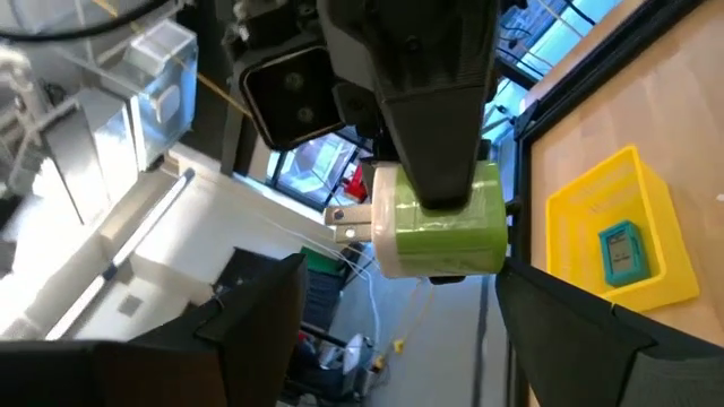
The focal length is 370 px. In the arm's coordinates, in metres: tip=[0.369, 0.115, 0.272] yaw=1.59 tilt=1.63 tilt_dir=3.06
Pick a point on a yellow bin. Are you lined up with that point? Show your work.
Yellow bin: at (617, 193)
Where the gripper would land, going straight down: (399, 271)
Offset right in the picture ≈ 0.100 m
Offset up in the picture ≈ 0.286 m
Picture right, in the arm's axes = (cos(yaw), sin(yaw)) = (cos(1.59), sin(1.59)) = (-0.019, 1.000)
Picture up, in the arm's axes = (-sin(yaw), cos(yaw)) = (-1.000, -0.019)
Move = offset right × picture right + offset up × picture up = 0.100 × (-0.019, 1.000) + 0.286 × (-1.000, -0.019) = (-0.288, 0.095) m
New position = tip + move = (0.369, 0.115) + (-0.288, 0.095) = (0.081, 0.210) m
Length of the move = √((-0.288)² + 0.095²) = 0.303 m
Lined up (within 0.02 m)? 0.303 ≥ 0.02, so no
